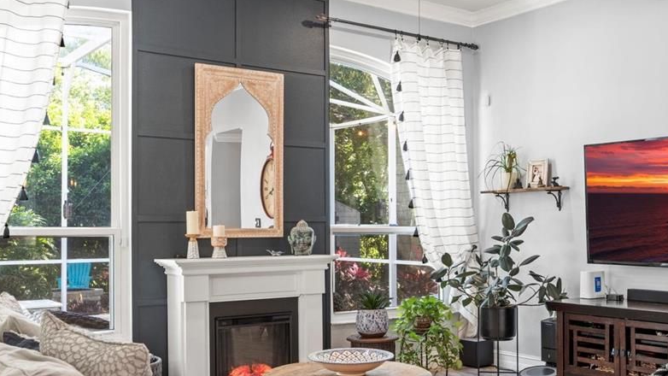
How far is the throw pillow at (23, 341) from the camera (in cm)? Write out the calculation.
Endpoints: (2, 336), (39, 344)
True size ≈ 13.5 cm
Size in the image = √((39 − 2)² + (344 − 336)²) = 38 px
Focal length ≈ 730 px
Depth = focal length × true size ÷ size in the image = 730 × 13.5 ÷ 38 = 259.3 cm
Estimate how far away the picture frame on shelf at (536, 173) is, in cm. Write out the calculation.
Endpoints: (538, 159), (538, 188)
True size ≈ 22.4 cm
Size in the image = 188 − 159 = 29 px
Depth = focal length × true size ÷ size in the image = 730 × 22.4 ÷ 29 = 563.9 cm
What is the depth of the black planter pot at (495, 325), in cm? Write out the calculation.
Endpoints: (479, 323), (516, 323)
True size ≈ 28.0 cm
Size in the image = 516 − 479 = 37 px
Depth = focal length × true size ÷ size in the image = 730 × 28.0 ÷ 37 = 552.4 cm
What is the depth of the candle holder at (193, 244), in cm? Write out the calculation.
Endpoints: (193, 233), (193, 259)
True size ≈ 16.6 cm
Size in the image = 259 − 233 = 26 px
Depth = focal length × true size ÷ size in the image = 730 × 16.6 ÷ 26 = 466.1 cm
